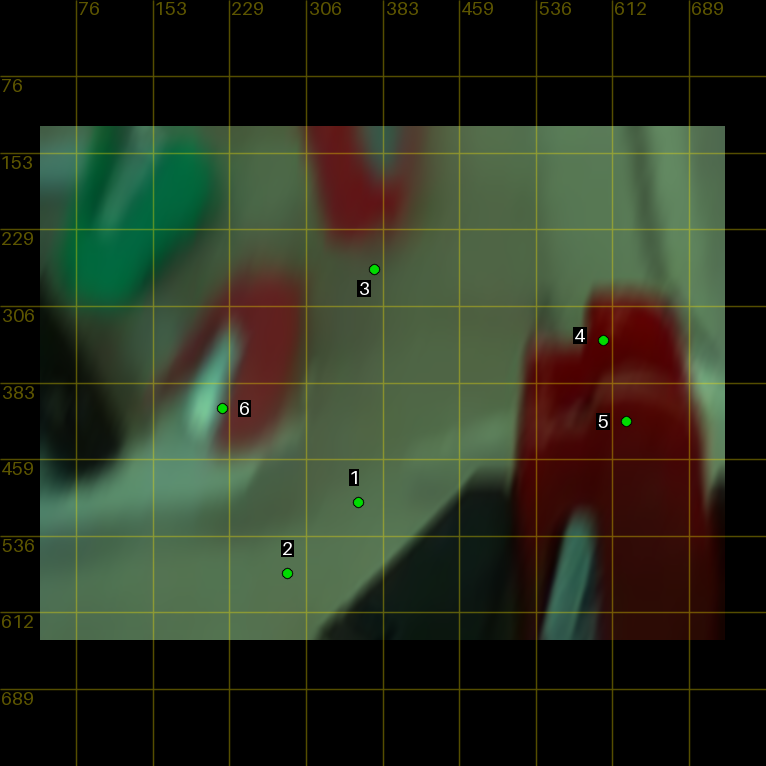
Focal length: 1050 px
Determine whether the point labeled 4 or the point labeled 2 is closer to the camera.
The point labeled 4
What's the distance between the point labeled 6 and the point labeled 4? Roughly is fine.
141 mm
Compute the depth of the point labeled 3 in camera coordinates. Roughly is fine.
236 mm
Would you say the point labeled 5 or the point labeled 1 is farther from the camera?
The point labeled 1
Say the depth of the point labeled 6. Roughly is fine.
223 mm
